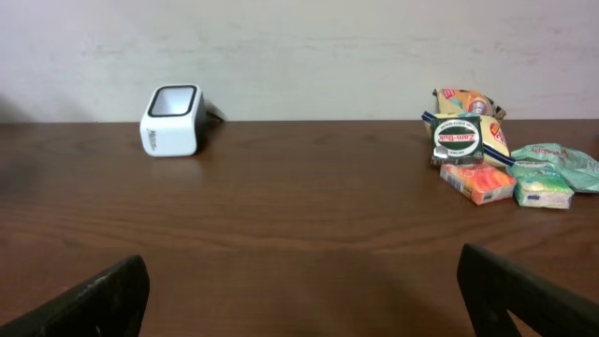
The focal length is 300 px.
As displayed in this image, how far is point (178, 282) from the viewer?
294 mm

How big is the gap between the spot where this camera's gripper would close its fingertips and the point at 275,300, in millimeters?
200

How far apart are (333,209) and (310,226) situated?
0.043 m

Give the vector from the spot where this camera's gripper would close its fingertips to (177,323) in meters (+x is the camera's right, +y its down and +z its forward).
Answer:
(-0.102, 0.099, 0.164)

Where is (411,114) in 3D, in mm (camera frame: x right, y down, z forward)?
(227, -104, 602)

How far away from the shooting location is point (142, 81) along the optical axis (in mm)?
591

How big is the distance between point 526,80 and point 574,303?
2.124 ft

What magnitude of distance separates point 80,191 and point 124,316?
438 millimetres

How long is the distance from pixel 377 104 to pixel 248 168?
0.957 feet

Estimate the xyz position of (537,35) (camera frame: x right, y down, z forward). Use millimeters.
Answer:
(415, -228, 518)

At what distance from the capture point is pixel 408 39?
1.734 feet

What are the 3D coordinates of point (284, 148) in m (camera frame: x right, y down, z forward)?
(-0.020, -0.032, 0.523)

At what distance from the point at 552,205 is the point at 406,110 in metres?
0.298

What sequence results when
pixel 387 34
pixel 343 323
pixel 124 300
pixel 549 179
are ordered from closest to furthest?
pixel 124 300 < pixel 343 323 < pixel 549 179 < pixel 387 34

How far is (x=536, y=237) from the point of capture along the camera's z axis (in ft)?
1.076

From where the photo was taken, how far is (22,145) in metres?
0.565

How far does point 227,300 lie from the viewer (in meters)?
0.276

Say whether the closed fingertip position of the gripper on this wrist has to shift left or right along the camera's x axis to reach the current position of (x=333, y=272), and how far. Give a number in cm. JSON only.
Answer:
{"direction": "right", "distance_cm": 3.7}

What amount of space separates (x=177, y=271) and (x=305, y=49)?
418 millimetres

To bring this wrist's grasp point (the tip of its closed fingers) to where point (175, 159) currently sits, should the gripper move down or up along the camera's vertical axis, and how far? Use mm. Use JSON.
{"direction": "up", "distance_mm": 47}

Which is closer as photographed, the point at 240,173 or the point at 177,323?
the point at 177,323

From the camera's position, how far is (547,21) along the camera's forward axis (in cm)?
50.7

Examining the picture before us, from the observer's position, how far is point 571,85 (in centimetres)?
55.8

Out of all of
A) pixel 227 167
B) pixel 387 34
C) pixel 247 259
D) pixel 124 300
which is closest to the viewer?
pixel 124 300

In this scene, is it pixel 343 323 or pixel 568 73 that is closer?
pixel 343 323

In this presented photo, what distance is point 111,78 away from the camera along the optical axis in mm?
591

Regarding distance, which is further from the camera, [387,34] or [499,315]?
[387,34]
